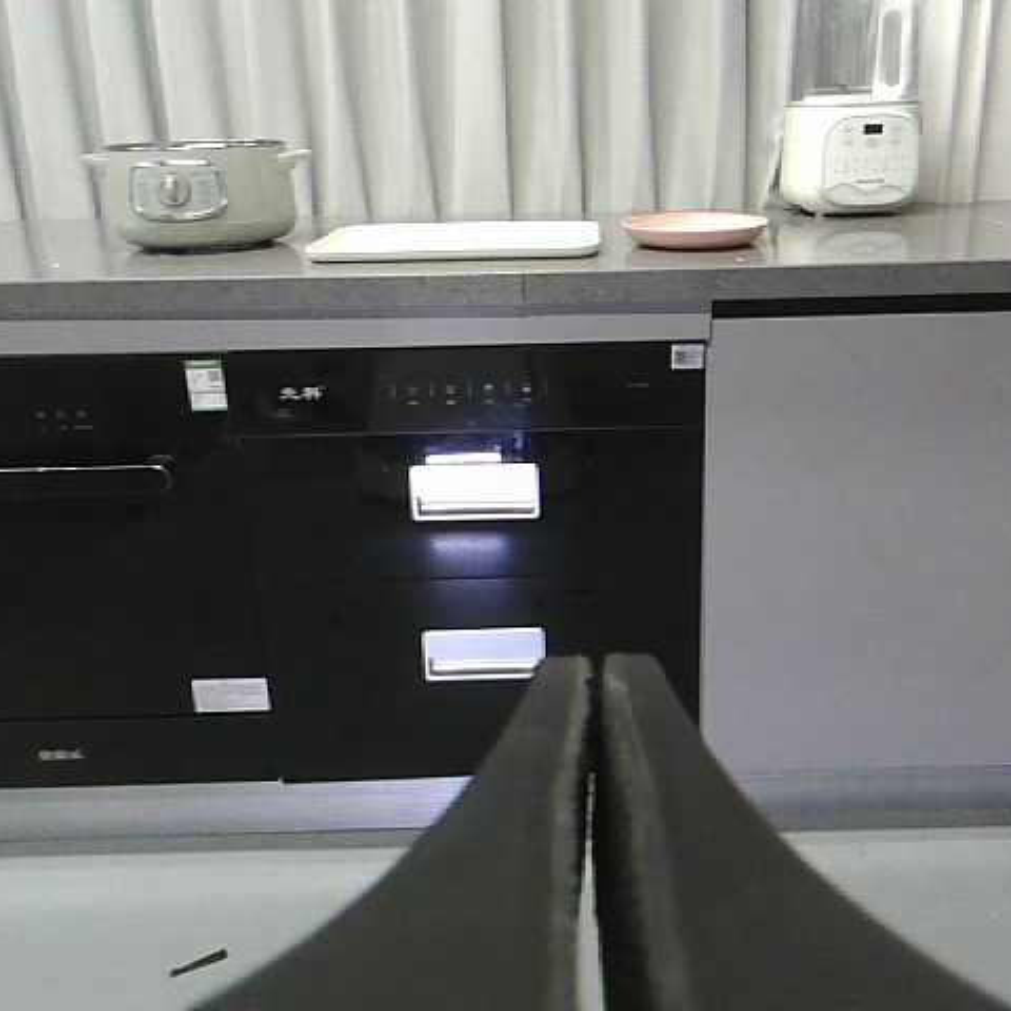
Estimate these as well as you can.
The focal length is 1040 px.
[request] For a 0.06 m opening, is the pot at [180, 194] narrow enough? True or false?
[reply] False.
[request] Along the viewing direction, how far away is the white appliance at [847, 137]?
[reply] 1.58 m.
